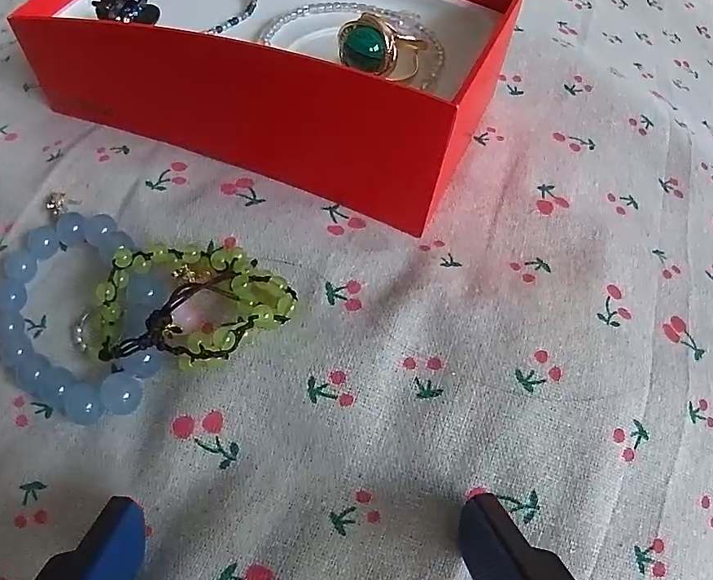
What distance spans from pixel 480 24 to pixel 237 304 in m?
0.132

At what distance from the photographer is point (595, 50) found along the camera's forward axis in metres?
0.234

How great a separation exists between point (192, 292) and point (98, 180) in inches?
2.68

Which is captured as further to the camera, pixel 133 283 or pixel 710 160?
pixel 710 160

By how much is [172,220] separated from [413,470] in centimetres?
10.7

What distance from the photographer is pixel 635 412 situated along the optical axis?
0.125 meters

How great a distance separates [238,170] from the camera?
171 millimetres

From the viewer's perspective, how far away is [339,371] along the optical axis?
0.423ft

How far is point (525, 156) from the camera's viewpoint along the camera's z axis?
7.18 inches

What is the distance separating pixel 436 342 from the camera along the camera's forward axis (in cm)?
13.5

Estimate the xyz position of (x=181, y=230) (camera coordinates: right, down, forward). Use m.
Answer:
(-0.055, -0.020, 0.153)

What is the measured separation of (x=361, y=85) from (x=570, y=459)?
0.109 metres

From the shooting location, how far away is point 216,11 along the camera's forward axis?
0.171m

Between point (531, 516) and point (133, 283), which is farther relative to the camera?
point (133, 283)

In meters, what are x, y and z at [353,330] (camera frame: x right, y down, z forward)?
(-0.001, 0.011, 0.136)

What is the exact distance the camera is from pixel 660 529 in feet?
0.350

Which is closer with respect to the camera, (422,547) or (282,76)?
(422,547)

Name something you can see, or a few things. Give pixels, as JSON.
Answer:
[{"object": "green-stone ring", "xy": [371, 45]}]
